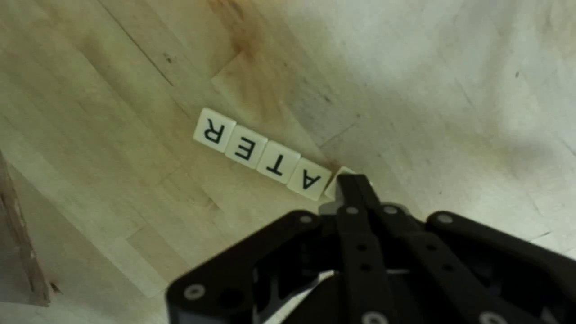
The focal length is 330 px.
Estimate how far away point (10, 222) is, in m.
0.222
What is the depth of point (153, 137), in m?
0.185
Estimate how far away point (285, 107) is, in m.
0.167
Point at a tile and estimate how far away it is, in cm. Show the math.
Position in the image: (214, 126)
Endpoints: (198, 122), (230, 137)
Size in pixels = √((230 - 198)² + (137 - 122)²) = 35 px
Real size ≈ 1.9 cm
Depth = focal length × real size / size in pixels = 330 × 1.9 / 35 = 17.9 cm
